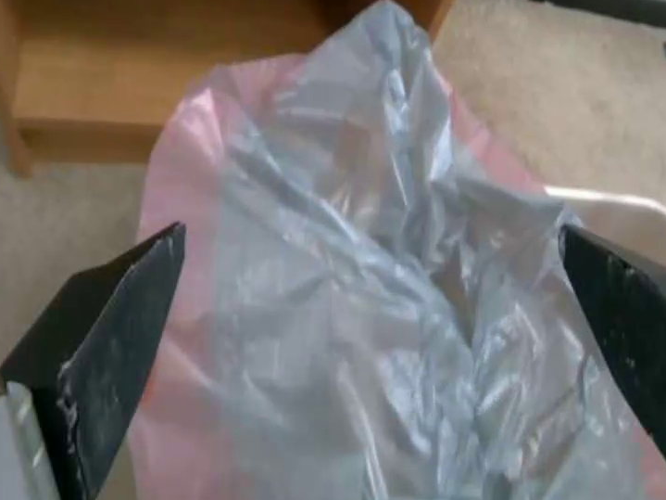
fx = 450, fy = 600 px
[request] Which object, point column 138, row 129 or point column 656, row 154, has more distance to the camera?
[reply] point column 656, row 154
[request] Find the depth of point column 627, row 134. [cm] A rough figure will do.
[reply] ~84 cm
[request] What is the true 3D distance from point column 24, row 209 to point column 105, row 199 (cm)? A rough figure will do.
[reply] ~7 cm
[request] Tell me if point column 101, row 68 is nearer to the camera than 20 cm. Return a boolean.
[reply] false
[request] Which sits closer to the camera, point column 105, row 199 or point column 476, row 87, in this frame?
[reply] point column 105, row 199
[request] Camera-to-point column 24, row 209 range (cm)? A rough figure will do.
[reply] ~43 cm
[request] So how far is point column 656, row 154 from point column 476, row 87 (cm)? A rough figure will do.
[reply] ~40 cm
